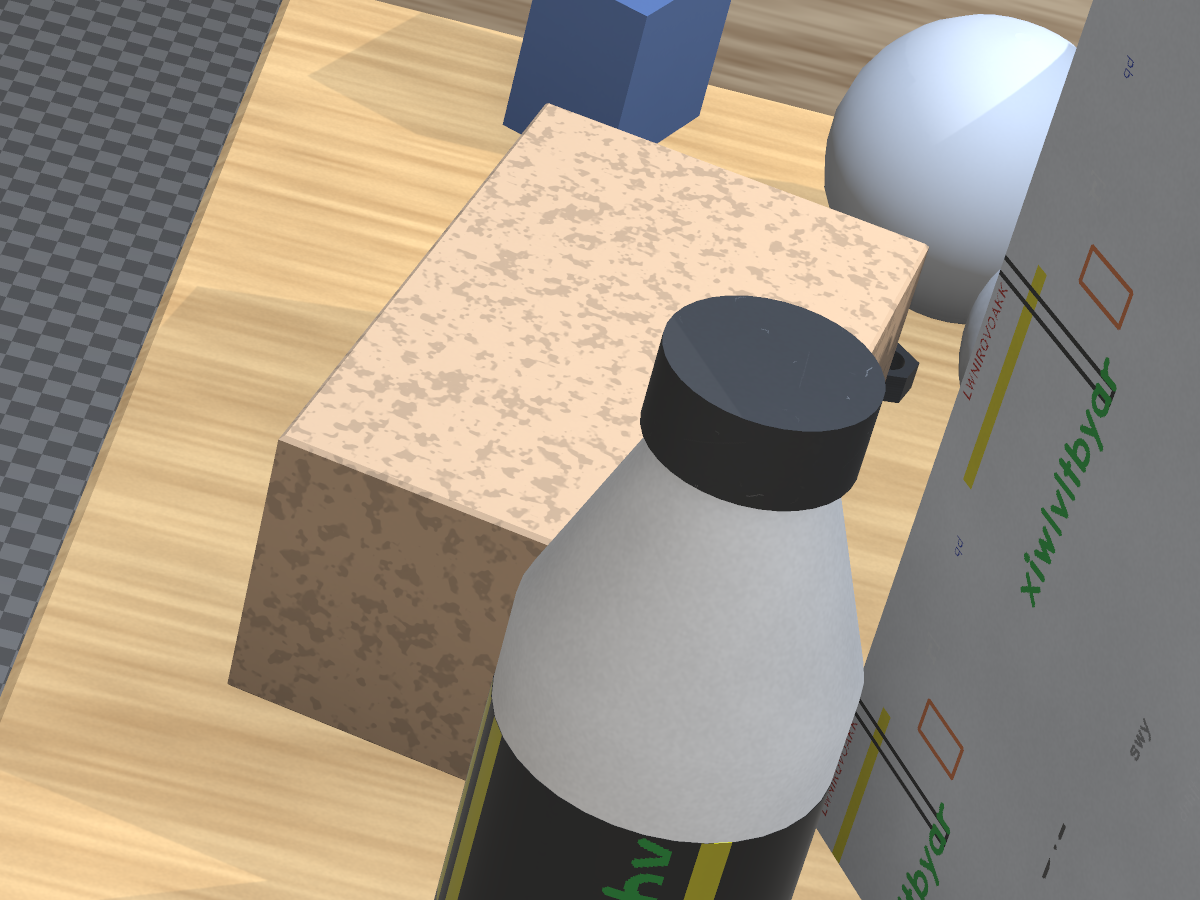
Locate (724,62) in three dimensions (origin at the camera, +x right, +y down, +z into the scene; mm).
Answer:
(40, -123, 1127)

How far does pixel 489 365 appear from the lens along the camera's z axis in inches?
24.54

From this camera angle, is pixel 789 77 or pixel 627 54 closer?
pixel 627 54

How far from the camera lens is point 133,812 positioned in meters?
0.594

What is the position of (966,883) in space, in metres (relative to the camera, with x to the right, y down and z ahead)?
(0.060, 0.071, 0.584)

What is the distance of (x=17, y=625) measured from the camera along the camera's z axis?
1910 mm

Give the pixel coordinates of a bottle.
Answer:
(685, 635)

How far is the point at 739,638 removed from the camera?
1.524 feet

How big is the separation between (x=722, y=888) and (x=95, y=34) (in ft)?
6.573

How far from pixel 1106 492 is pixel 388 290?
23.6cm

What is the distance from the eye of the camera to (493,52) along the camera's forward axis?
0.827 meters

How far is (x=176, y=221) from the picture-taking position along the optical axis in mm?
2261

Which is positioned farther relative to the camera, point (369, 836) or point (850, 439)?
point (369, 836)

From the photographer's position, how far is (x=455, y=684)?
607 millimetres

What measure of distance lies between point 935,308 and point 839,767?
16.3 cm

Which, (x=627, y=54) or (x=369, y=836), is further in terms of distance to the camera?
(x=627, y=54)

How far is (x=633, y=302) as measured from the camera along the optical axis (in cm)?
65.0
